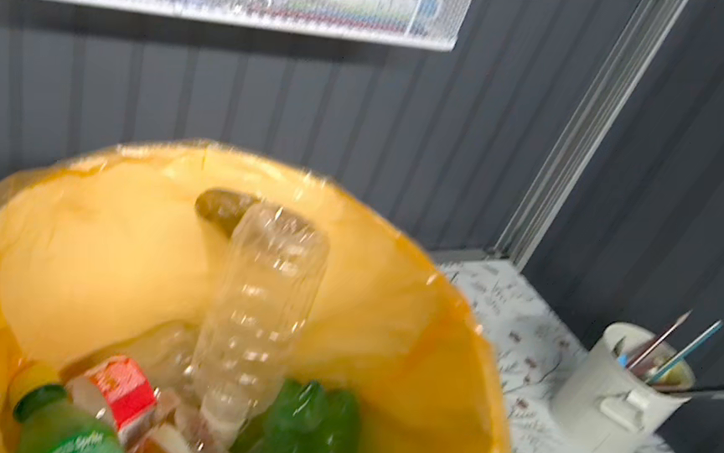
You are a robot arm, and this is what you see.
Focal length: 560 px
Q1. Is the surface at <174, 363> set back farther from the camera than the surface at <392, 49>? Return JSON.
A1. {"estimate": false}

Q2. Any idea how far the surface at <289, 227> is from the surface at <245, 303>? Give it in cm. Return JSON.
A2. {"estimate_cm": 5.5}

Q3. Which one is deeper in the image, the surface at <110, 346> or the surface at <486, 318>? Return JSON.
A3. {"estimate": "surface at <486, 318>"}

Q4. Find the real distance, not the image one, between the surface at <392, 49> and the surface at <486, 318>. Give it in cm. Return JSON.
A4. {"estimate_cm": 37.8}

Q5. Can you tell how far the surface at <289, 227> is from the camera? Give it in cm. Return JSON.
A5. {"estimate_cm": 37.7}

Q6. What distance separates the surface at <245, 303> from the camera? Give it in cm. Return JSON.
A6. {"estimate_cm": 36.8}

Q7. How far does the surface at <129, 260> lie from the point of view of this shot? Give it in cm. Return JSON.
A7. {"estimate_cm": 36.8}

